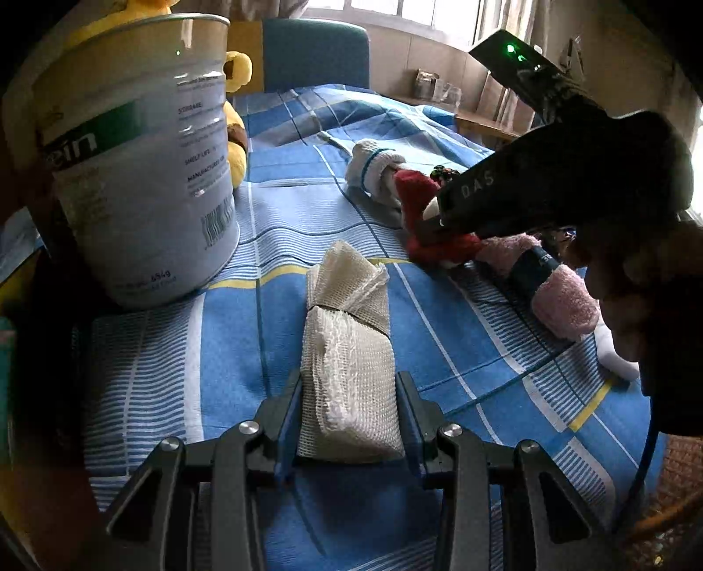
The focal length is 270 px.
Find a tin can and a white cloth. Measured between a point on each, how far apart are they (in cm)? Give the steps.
Tin can: pixel (135, 246), depth: about 11.0 cm
White cloth: pixel (347, 367), depth: about 9.8 cm
Difference across the image: about 12.8 cm
Depth difference = 11.0 - 9.8 = 1.2 cm
Total distance = sqrt(difference across the image^2 + depth difference^2) = sqrt(12.8^2 + 1.2^2) = 12.9 cm
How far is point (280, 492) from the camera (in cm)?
8.7
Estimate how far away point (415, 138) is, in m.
0.399
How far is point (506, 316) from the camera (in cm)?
16.6
